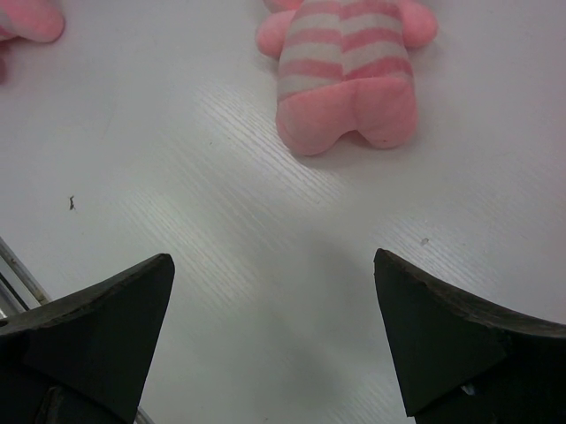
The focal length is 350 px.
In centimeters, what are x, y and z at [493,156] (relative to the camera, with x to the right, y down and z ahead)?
(14.3, -4.0, 23.8)

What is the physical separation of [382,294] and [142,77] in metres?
0.28

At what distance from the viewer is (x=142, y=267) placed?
12.2 cm

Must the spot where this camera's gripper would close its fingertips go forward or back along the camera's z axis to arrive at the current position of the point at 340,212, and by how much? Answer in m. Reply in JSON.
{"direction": "forward", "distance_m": 0.105}

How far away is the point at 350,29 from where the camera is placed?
192 millimetres

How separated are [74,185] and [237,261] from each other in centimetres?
16.4

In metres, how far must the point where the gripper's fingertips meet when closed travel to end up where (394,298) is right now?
0.05

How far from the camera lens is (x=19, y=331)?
68mm

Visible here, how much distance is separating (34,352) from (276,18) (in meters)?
0.24

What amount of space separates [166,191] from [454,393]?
0.25 metres

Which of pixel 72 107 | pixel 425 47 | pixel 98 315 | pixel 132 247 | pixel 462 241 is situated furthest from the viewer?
pixel 72 107

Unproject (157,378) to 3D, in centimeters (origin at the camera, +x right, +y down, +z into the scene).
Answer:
(-9.8, 12.6, 26.7)

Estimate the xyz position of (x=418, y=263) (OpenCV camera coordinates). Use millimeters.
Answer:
(92, 34, 239)

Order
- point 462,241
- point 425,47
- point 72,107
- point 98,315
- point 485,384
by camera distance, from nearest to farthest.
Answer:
point 485,384 → point 98,315 → point 462,241 → point 425,47 → point 72,107

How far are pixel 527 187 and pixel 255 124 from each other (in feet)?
0.65

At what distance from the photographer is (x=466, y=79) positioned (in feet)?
0.81

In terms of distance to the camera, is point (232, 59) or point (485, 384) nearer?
point (485, 384)

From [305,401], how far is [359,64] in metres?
0.22

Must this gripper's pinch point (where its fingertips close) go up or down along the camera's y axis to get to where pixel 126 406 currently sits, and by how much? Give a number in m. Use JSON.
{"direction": "down", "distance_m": 0.039}

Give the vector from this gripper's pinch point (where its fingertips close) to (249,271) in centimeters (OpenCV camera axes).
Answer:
(-2.1, 2.3, 11.3)

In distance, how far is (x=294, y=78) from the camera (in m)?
0.20

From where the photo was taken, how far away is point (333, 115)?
0.20 metres

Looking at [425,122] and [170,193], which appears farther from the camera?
[170,193]

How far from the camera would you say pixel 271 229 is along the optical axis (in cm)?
26.3

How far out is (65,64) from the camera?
0.32 metres

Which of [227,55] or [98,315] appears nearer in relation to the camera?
[98,315]

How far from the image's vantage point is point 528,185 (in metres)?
0.23
